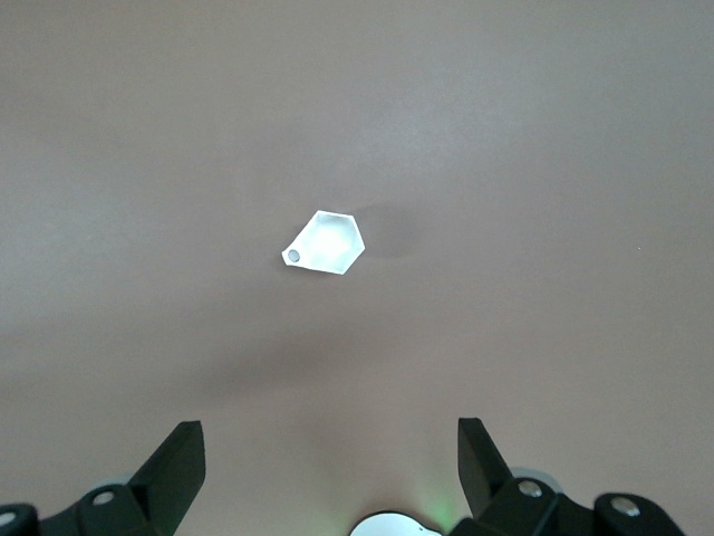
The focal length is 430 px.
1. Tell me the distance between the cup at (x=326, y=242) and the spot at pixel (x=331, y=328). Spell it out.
Fourteen centimetres
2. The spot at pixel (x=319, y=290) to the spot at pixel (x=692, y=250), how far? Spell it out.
Fifty-seven centimetres
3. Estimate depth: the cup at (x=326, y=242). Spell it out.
Sixty-five centimetres
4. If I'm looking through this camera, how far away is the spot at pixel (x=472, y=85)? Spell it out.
Sixty-two centimetres
